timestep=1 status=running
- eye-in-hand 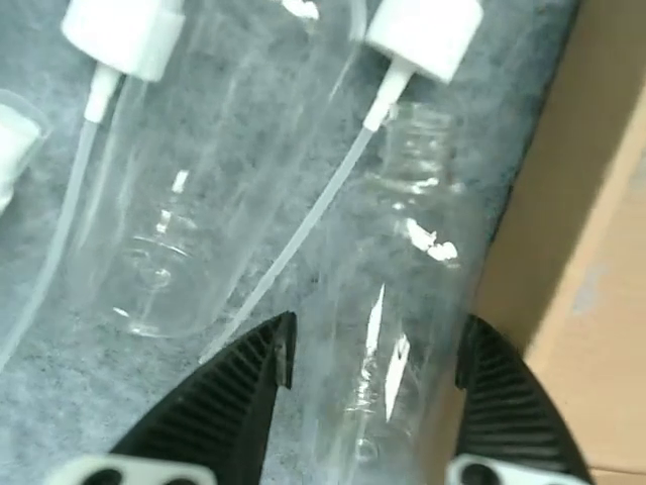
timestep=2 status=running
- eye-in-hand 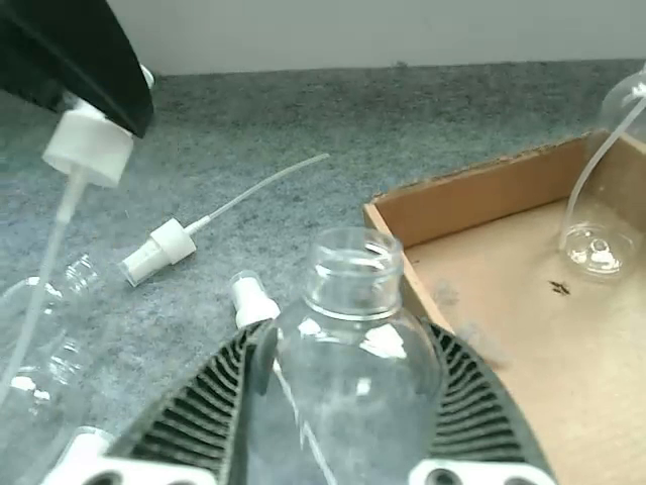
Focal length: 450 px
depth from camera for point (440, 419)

87 millimeters

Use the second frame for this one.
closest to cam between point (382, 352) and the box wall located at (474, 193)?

Point (382, 352)

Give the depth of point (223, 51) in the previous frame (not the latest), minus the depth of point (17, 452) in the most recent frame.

-84 millimeters

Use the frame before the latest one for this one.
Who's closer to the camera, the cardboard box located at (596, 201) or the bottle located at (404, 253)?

The cardboard box

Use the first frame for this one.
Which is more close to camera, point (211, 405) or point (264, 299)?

Point (211, 405)

